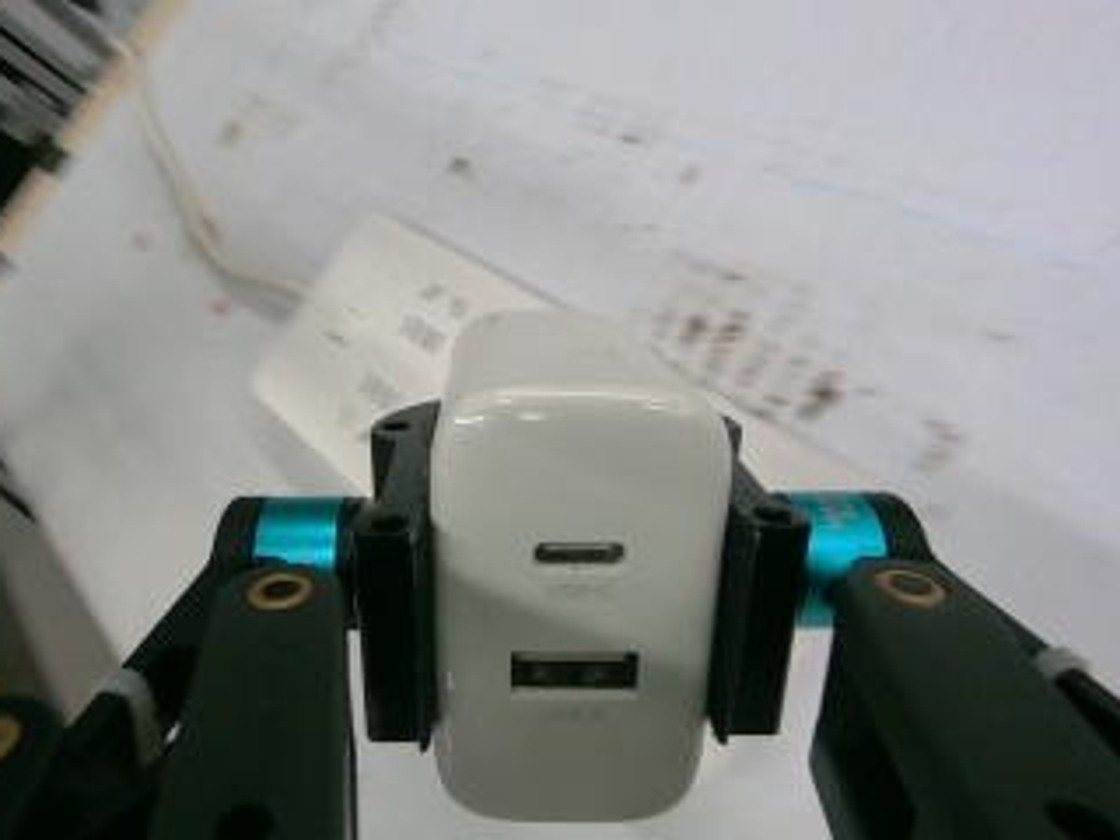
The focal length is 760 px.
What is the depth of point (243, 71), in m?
0.43
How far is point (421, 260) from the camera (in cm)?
27.7
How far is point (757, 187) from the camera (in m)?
0.25
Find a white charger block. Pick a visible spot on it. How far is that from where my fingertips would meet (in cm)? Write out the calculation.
Where the fingertips would meet: pixel (528, 463), depth ≈ 11.2 cm
White charger block: pixel (579, 579), depth ≈ 8.1 cm
Ahead = object depth − fingertip depth = 8.1 − 11.2 = -3.1 cm
Right of the fingertips ≈ 0.3 cm
Down from the fingertips ≈ 1.0 cm
Straight-line distance = √(ahead² + right² + down²) = √((-3.1)² + 0.3² + 1.0²) = 3.3 cm
